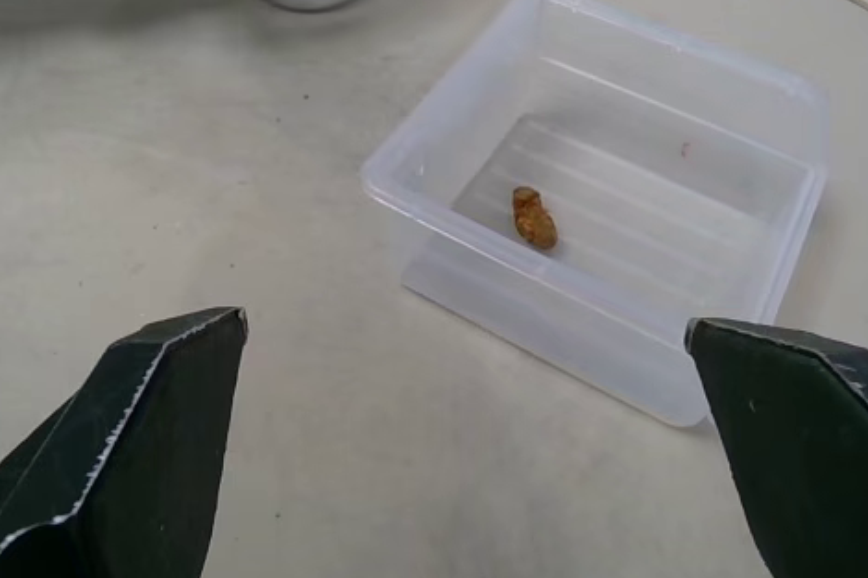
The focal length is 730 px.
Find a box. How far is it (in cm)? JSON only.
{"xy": [671, 152], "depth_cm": 25.7}
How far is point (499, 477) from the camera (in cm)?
18.8
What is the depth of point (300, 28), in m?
0.286
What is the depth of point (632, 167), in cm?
25.5
